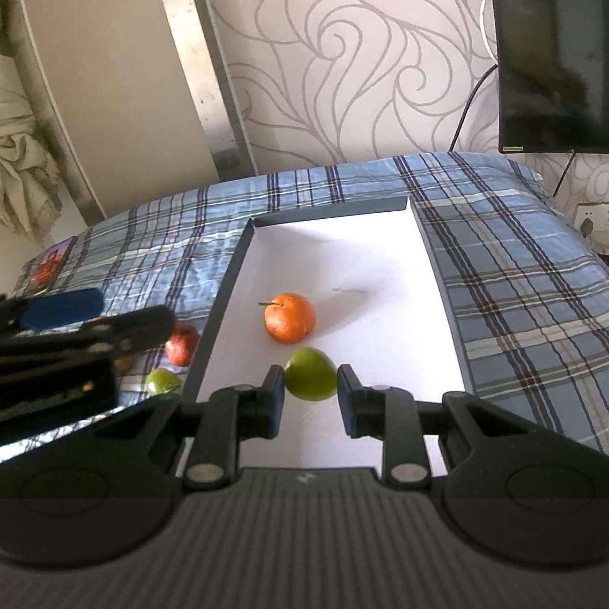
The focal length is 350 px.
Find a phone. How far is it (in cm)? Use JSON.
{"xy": [50, 265], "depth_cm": 49.2}
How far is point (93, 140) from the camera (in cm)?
52.8
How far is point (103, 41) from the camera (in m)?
0.406
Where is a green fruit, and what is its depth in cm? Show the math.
Pixel: (310, 374)
Endpoints: (310, 347), (310, 401)
Apparent span = 401 - 347 = 54 px
Real span ≈ 2.4 cm
Depth = focal length · real span / apparent span = 350 · 2.4 / 54 = 15.6 cm
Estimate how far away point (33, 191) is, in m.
0.499
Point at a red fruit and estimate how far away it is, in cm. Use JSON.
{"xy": [181, 347], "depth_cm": 26.2}
